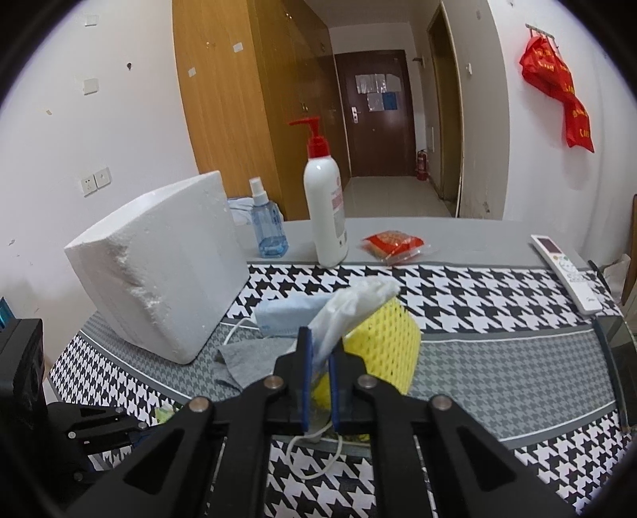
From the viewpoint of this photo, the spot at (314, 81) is 185.8 centimetres away.
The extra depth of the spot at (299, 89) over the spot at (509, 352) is 137.4 centimetres.
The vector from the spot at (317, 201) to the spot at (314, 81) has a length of 237.1 centimetres.
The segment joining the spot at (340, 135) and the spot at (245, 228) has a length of 309.0 centimetres.
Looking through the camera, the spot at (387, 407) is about 6.7 centimetres away.
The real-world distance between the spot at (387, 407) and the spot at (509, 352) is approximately 19.7 centimetres.
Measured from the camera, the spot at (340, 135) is 299.6 centimetres away.
